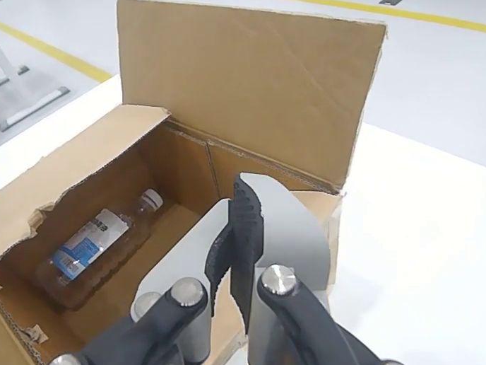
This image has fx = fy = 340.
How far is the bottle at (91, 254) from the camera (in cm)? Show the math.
Real span ≈ 18.2 cm
Opposite edges: (50, 296), (155, 191)
Span in pixels = √((155 - 50)² + (296 - 191)²) = 148 px
Depth = focal length × real span / span in pixels = 340 × 18.2 / 148 = 41.8 cm
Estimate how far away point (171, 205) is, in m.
0.507
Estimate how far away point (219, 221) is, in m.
0.119
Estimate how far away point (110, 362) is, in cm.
7.1
